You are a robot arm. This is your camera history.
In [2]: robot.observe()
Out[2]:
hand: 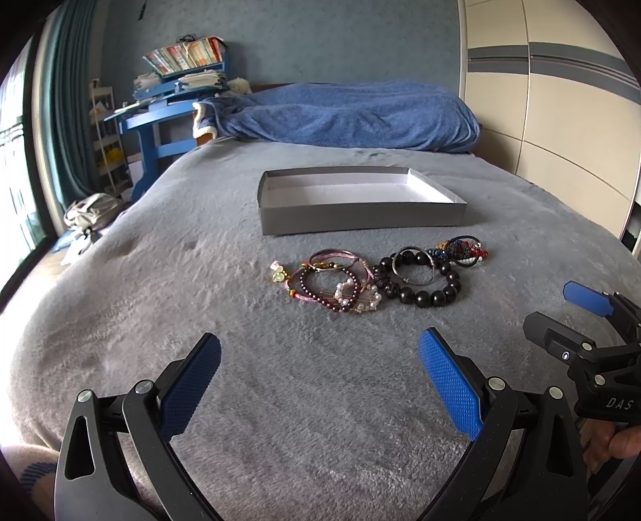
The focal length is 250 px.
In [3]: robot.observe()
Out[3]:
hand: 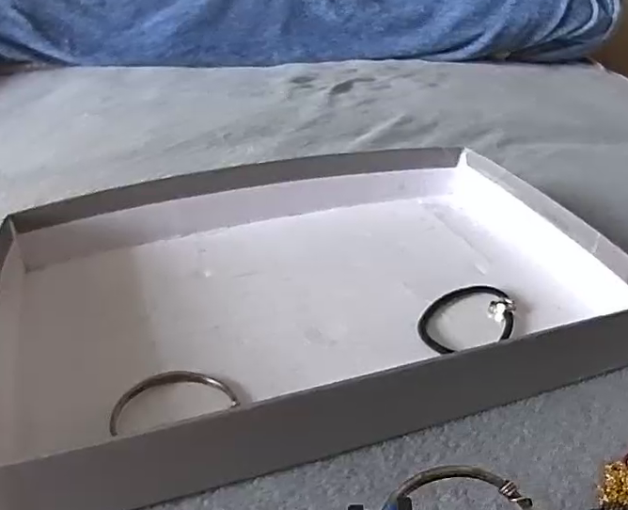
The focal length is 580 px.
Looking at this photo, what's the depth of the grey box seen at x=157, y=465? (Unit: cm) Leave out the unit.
16.3
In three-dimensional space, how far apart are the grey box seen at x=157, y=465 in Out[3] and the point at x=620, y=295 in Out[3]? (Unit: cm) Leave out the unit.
22.7
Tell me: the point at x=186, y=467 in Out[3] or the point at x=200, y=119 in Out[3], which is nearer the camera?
point at x=186, y=467 in Out[3]
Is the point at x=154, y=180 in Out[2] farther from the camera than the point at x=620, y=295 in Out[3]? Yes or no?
Yes.
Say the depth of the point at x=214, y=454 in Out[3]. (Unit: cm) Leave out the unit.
17.0
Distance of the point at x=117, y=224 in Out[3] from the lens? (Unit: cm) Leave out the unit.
31.6
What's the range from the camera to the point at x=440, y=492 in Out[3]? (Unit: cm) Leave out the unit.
17.9
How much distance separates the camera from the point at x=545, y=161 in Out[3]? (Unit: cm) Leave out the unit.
50.0
